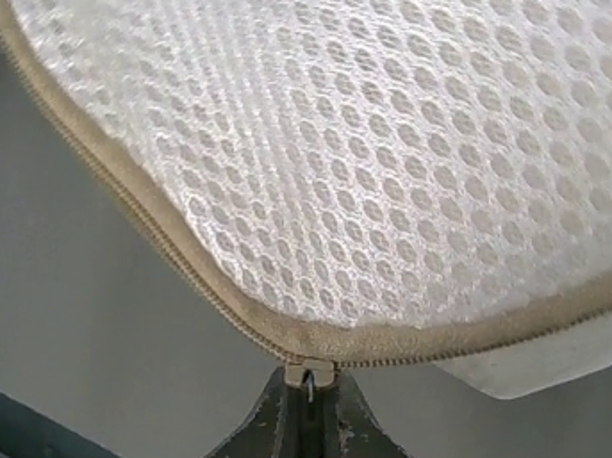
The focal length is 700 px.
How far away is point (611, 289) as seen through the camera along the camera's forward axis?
0.321 feet

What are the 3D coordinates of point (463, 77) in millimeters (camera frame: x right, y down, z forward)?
(23, -22, 103)

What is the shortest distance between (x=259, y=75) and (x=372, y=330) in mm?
46

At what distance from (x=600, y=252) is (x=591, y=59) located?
0.027m

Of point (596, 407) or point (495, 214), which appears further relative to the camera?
point (596, 407)

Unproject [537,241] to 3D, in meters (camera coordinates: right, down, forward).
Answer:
(0.034, 0.002, 0.101)

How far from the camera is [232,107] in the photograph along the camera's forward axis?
12.2 cm

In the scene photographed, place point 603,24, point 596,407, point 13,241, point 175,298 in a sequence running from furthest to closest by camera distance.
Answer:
point 13,241, point 175,298, point 596,407, point 603,24

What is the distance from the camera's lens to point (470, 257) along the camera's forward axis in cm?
10.5

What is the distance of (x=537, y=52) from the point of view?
3.87 inches

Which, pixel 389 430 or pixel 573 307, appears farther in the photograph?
pixel 389 430

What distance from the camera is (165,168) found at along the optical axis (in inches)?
5.02

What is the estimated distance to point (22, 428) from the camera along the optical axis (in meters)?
0.308

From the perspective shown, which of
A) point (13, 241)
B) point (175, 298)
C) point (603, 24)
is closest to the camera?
point (603, 24)

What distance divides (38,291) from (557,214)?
242mm

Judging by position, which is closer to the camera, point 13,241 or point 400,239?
point 400,239

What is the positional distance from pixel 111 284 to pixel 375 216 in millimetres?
181

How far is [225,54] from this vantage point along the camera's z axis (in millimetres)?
122

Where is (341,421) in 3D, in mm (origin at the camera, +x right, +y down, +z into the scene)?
(6, 30, 106)

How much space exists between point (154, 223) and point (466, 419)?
115mm

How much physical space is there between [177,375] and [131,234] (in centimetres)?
5.6

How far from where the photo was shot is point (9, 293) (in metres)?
0.299

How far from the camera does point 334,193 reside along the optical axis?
11.4 centimetres
